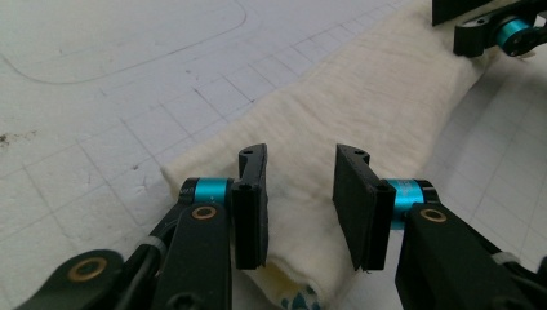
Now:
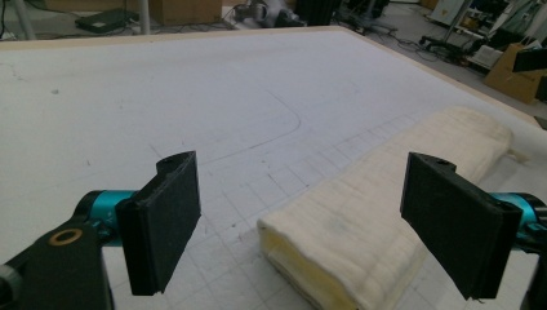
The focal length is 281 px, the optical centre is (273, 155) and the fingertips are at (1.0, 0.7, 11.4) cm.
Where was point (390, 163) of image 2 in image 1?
[366, 62]
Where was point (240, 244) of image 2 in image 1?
[145, 194]
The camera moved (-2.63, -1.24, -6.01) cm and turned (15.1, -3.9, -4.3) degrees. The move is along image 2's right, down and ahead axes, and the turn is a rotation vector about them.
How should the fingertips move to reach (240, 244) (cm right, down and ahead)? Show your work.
Match in image 1: (145, 194)
Lens distortion: small
With the camera's turn undone = (145, 194) rotated by (-15.1, 3.9, 4.3) degrees = (154, 262)
Shift in x = 154 − 240 = -86 px
Pixels from centre = 154 − 273 = -119 px
Depth = (focal length × move right − pixels from centre × move ahead) ÷ shift = (281 × (-2.63) − (-119) × (-6.01)) ÷ (-86) = (-739.03 − 715.19) ÷ (-86) = -1454.22 ÷ (-86) = 16.9 cm
Right of the camera = (x − centre x) × depth ÷ focal length = (240 − 273) × 16.9 ÷ 281 = -2.0 cm
Down from the camera = (y − centre y) × depth ÷ focal length = (244 − 155) × 16.9 ÷ 281 = 5.4 cm
Offset = (right, down, depth) − fingertips = (-2.0, 5.4, 16.9) − (1.0, 0.7, 11.4) = (-3.0, 4.7, 5.5) cm
Would the fingertips close on that exact spot? no
